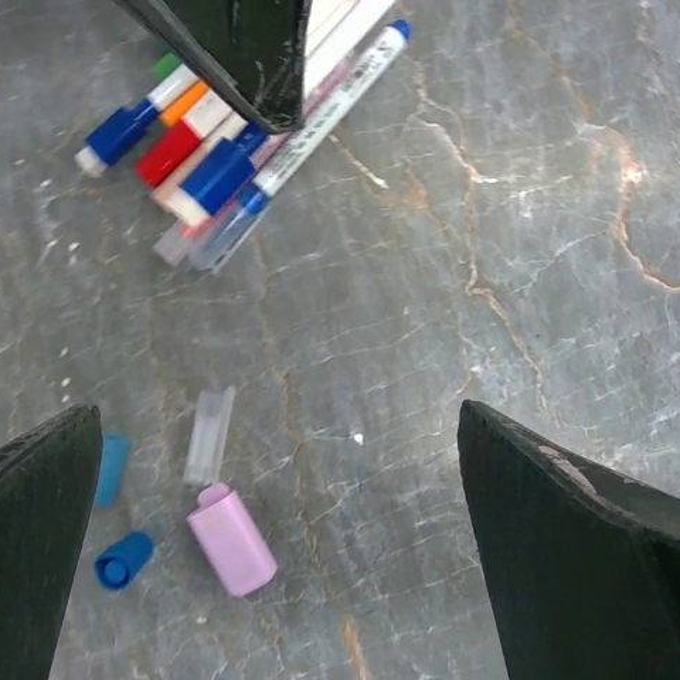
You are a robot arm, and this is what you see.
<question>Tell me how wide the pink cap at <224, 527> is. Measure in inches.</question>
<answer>0.9 in</answer>
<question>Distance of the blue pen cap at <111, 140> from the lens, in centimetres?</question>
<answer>25.9 cm</answer>
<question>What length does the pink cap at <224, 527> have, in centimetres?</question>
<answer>4.6 cm</answer>
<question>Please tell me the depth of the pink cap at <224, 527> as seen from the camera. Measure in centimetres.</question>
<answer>25.2 cm</answer>
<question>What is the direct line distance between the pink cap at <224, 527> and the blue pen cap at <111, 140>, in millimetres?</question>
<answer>169 mm</answer>
